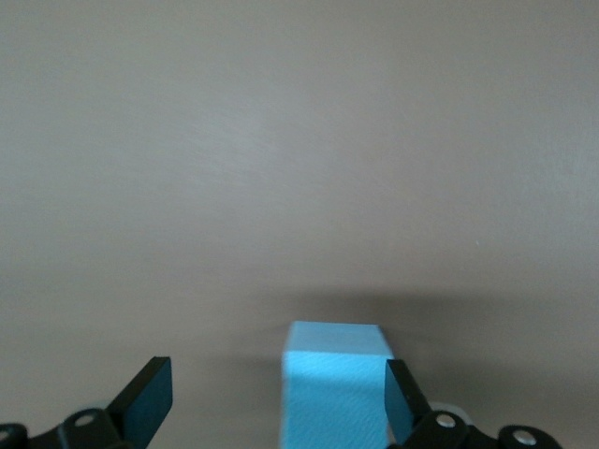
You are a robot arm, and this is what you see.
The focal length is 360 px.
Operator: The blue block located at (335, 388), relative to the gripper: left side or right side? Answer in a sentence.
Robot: With the gripper as reference, the blue block located at (335, 388) sits to the right.
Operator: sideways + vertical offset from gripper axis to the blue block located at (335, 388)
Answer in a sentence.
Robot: In the end effector's frame, pointing the fingers straight at the blue block located at (335, 388) calls for a shift of 2.7 cm right and 2.0 cm down.
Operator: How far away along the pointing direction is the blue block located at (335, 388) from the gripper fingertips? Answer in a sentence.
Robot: The approach-axis offset between the TCP and the blue block located at (335, 388) is 1.7 cm.
